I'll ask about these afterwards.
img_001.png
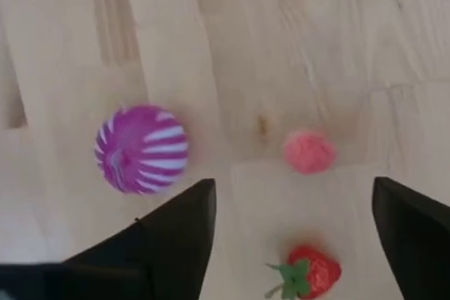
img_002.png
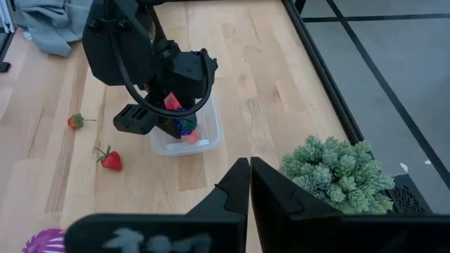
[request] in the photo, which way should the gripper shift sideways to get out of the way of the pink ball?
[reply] right
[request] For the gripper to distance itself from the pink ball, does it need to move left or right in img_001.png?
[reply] left
